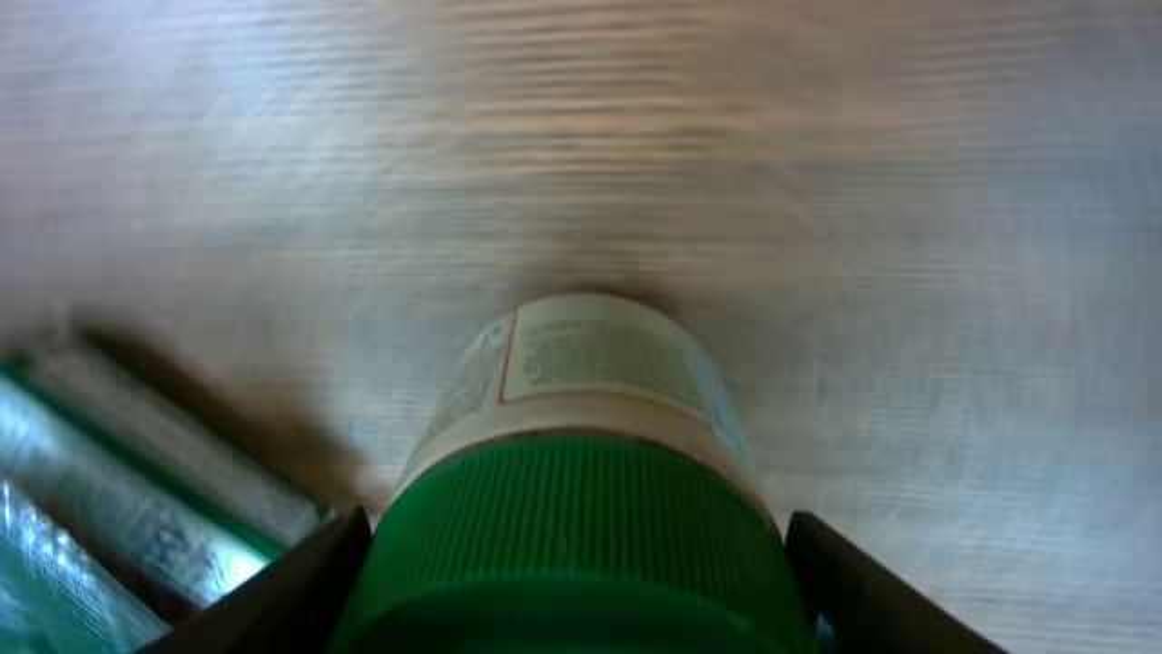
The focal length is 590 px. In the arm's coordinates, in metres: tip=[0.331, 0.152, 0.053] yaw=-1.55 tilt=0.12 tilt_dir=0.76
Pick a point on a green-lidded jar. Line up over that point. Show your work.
Green-lidded jar: pixel (578, 535)
Where the gripper would land: (596, 377)
Offset right in the image ≈ 0.002 m
Offset up in the image ≈ 0.022 m (as if seen from straight overhead; perspective puts the point's pixel below the landing spot)
Image right, in the arm's axes = (cos(yaw), sin(yaw)) = (cos(-1.55), sin(-1.55)) = (0.021, -1.000)
Image up, in the arm's axes = (-sin(yaw), cos(yaw)) = (1.000, 0.021)
Move = offset right · image right + offset up · image up = 0.002 · (0.021, -1.000) + 0.022 · (1.000, 0.021) = (0.022, -0.002) m
New position = tip + move = (0.331, 0.152) + (0.022, -0.002) = (0.353, 0.150) m
Distance to move = √(0.022² + (-0.002)²) = 0.022 m
Already lined up (within 0.02 m)? 0.022 ≥ 0.02, so no
